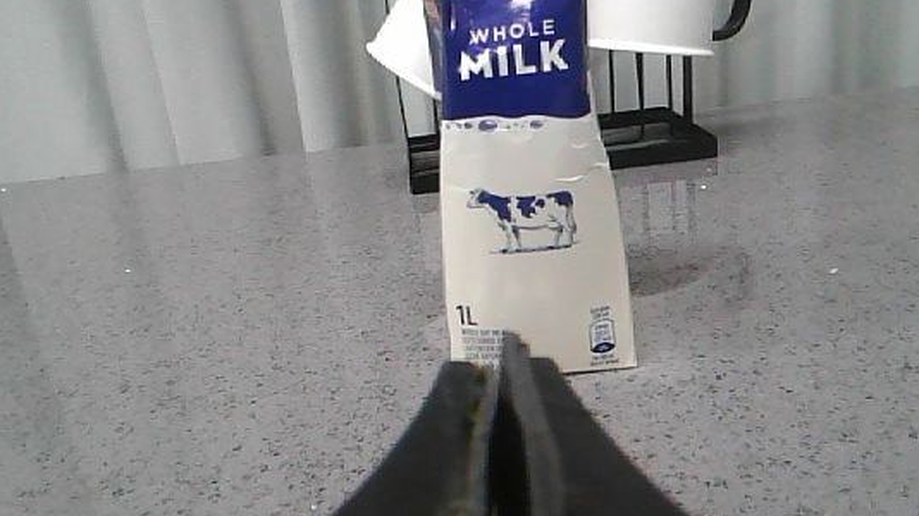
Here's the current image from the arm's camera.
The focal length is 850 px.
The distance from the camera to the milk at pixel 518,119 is 29.2 cm.
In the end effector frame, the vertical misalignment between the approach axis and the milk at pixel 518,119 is 0.3 cm up.
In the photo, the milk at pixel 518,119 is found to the right of the gripper.
